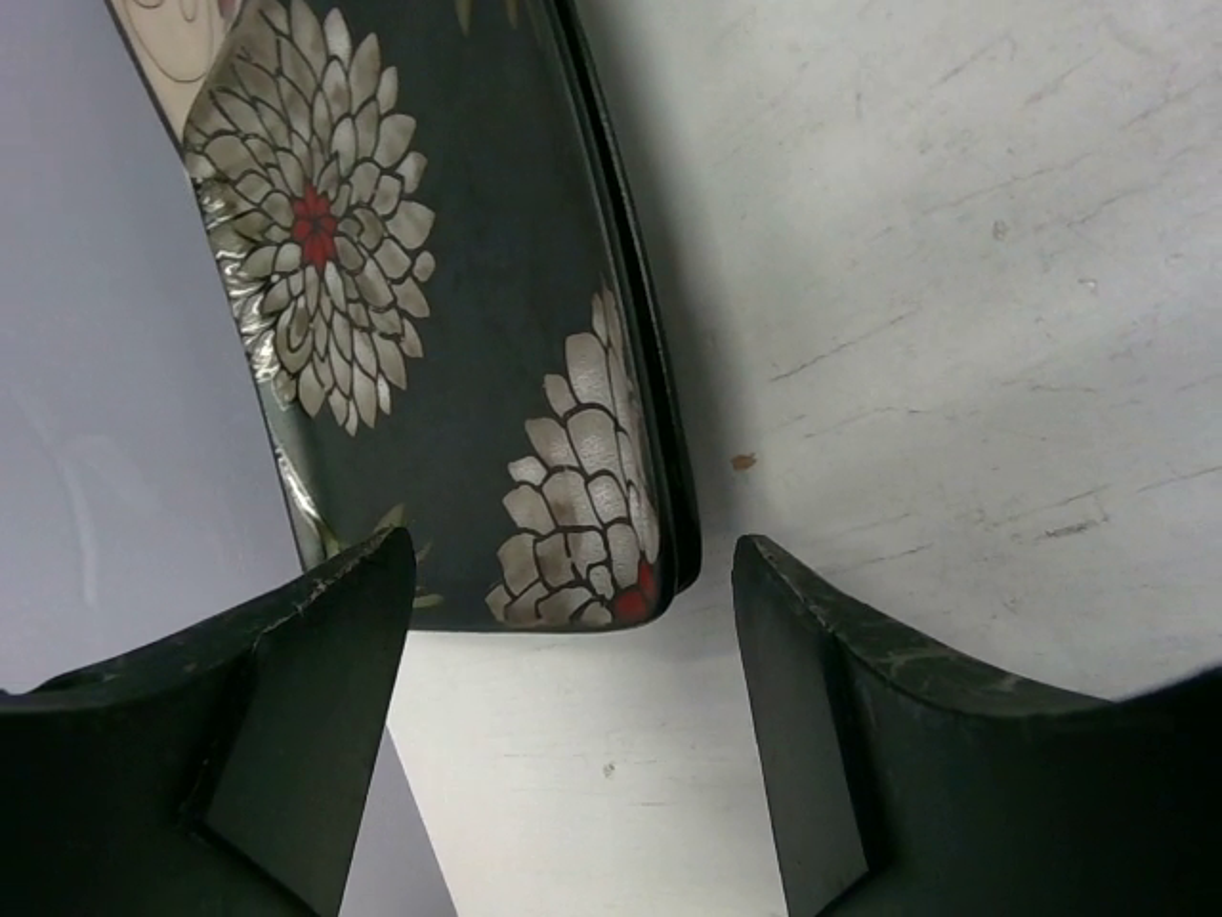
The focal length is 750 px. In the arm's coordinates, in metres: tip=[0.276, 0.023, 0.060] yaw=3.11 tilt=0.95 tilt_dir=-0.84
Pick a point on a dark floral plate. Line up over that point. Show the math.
Dark floral plate: pixel (405, 172)
Where the gripper would land: (621, 531)
Gap right in the image ≈ -0.089 m
Gap up in the image ≈ 0.079 m
Image right, in the arm's axes = (cos(yaw), sin(yaw)) = (cos(3.11), sin(3.11)) = (-1.000, 0.032)
Image up, in the arm's axes = (-sin(yaw), cos(yaw)) = (-0.032, -1.000)
Move = gap right × image right + gap up × image up = -0.089 × (-1.000, 0.032) + 0.079 × (-0.032, -1.000) = (0.086, -0.082) m
Target = tip + move = (0.276, 0.023) + (0.086, -0.082) = (0.362, -0.059) m
Length of the move = √(0.086² + (-0.082)²) = 0.119 m
Lined up already (within 0.02 m)? 0.119 ≥ 0.02, so no
